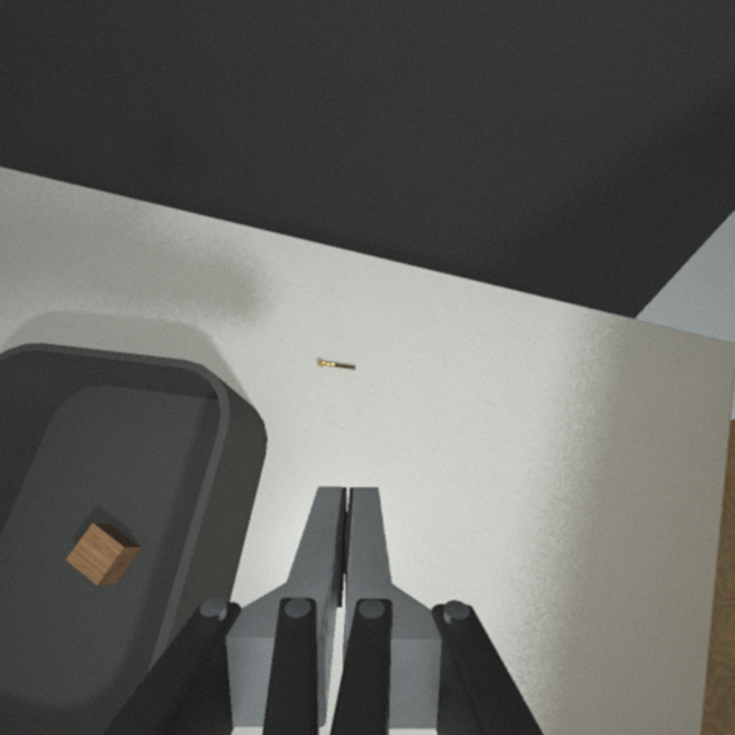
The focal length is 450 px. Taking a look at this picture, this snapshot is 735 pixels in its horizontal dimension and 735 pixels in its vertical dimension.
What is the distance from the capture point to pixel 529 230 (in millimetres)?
591

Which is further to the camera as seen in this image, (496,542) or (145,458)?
(145,458)

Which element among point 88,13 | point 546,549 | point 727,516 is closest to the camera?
point 546,549

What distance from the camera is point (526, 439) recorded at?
0.353 m

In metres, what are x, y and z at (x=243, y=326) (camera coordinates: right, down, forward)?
(-0.117, -0.039, 0.422)

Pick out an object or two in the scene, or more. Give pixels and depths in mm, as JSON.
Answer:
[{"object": "bolt", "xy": [335, 365], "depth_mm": 390}, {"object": "bin", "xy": [129, 479], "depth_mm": 374}, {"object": "block", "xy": [103, 554], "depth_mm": 332}]

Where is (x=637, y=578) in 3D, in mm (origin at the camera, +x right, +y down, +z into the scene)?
(186, 146, 309)

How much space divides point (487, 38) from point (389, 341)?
283mm

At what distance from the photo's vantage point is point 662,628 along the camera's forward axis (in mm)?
297

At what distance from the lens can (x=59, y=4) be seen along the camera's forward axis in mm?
529

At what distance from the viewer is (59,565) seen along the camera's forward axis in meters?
0.354

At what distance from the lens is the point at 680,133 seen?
413 mm

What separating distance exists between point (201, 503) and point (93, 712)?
0.181 meters

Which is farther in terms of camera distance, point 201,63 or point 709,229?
point 201,63

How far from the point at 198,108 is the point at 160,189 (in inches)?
10.75

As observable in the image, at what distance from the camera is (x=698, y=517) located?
31.9cm

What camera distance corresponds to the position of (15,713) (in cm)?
31.9

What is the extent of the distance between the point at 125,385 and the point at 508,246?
1.680ft
